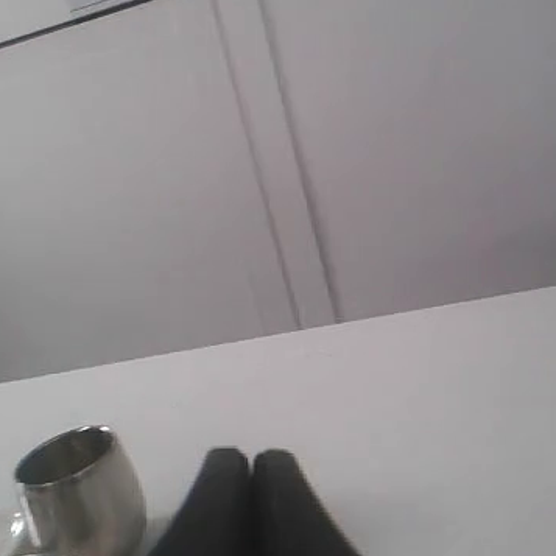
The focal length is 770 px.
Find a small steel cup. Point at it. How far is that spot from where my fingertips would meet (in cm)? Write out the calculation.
Where the fingertips would meet: at (239, 501), depth ≈ 12.0 cm
Small steel cup: at (80, 496), depth ≈ 47.7 cm
Ahead = object depth − fingertip depth = 47.7 − 12.0 = 35.7 cm
Right of the fingertips ≈ -10.1 cm
Down from the fingertips ≈ 9.1 cm
Total distance = √(ahead² + right² + down²) = √(35.7² + (-10.1)² + 9.1²) = 38.2 cm
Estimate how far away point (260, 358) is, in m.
0.77
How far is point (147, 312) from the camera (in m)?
1.28
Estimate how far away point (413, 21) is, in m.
1.02
